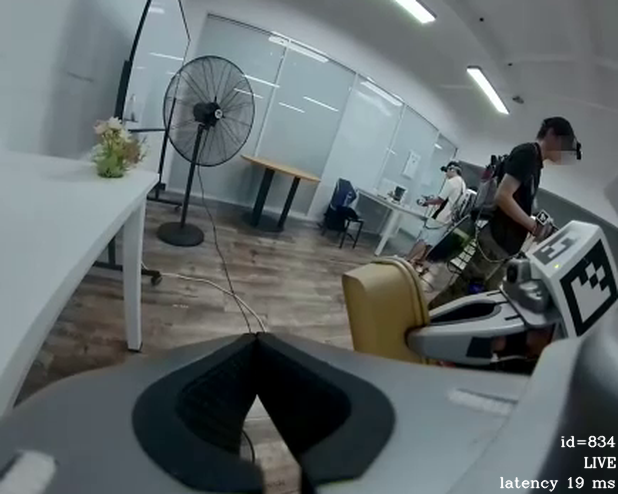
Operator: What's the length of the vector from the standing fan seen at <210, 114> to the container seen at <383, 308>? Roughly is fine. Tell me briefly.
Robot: About 1.6 m apart.
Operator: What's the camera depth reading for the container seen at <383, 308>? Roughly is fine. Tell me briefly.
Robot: Depth: 0.2 m.
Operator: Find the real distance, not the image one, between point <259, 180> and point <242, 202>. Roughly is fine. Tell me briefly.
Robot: 0.4 m
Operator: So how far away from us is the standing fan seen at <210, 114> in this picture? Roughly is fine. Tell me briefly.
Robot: I'd estimate 1.3 m.
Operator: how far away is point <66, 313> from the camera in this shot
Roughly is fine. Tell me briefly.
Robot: Depth: 0.6 m.
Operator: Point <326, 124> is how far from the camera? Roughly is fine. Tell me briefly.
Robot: I'd estimate 3.0 m.
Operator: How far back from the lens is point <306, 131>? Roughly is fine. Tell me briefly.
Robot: The depth is 2.9 m.
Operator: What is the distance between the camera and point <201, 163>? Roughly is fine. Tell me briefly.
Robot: Somewhere near 1.4 m.
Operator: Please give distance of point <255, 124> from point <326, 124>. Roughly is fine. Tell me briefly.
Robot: Approximately 1.1 m.
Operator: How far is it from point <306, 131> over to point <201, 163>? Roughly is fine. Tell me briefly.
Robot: approx 2.0 m
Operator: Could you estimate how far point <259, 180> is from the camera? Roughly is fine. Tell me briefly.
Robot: Maybe 3.0 m.
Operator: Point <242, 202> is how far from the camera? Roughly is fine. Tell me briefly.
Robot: The camera is 3.0 m from point <242, 202>.
